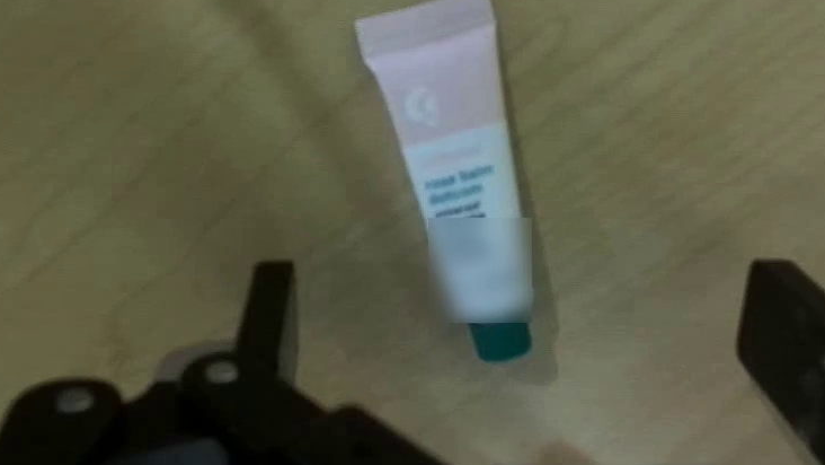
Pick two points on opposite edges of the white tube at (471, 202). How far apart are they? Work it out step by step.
True span ≈ 7.0 cm
Endpoints: (420, 3), (513, 360)
Span in the image = √((513 - 420)² + (360 - 3)²) = 369 px
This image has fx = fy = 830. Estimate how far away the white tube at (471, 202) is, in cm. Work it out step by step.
Depth = focal length · true span / span in the image = 830 · 7.0 / 369 = 15.7 cm
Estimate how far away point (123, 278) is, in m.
0.16
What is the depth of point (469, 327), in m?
0.16
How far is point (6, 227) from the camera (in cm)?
15.8
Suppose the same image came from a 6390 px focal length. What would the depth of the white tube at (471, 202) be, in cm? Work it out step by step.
Depth = focal length · true span / span in the image = 6390 · 7.0 / 369 = 121.2 cm
